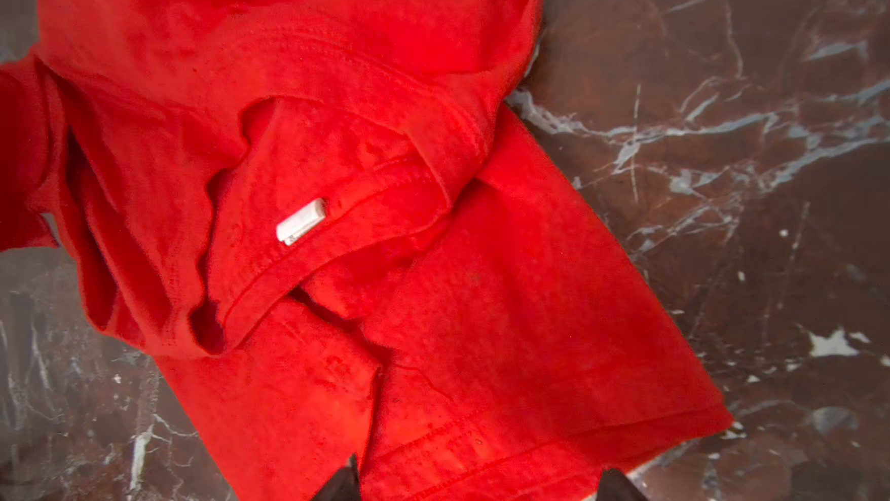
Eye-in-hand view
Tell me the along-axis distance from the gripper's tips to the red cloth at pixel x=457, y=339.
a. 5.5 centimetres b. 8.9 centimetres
a

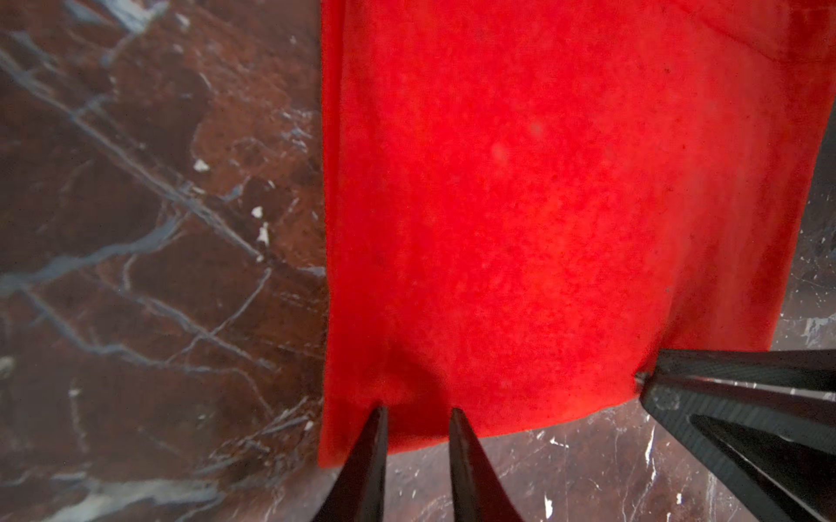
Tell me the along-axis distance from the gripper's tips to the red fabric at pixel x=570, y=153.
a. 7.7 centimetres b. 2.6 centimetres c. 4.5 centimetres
c

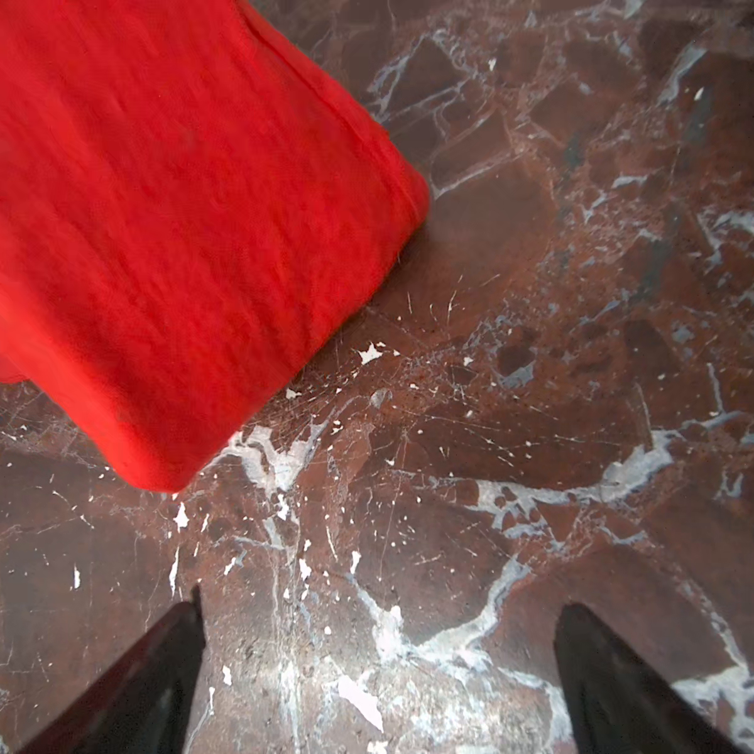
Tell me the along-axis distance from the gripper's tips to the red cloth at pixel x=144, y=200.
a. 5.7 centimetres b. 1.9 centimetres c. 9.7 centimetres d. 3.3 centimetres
c

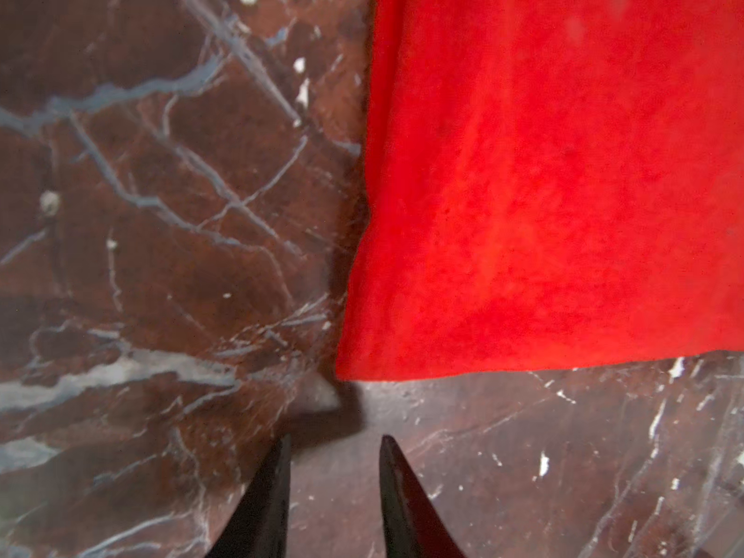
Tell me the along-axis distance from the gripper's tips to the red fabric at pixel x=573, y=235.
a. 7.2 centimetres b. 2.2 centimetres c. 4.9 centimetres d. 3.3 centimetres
d

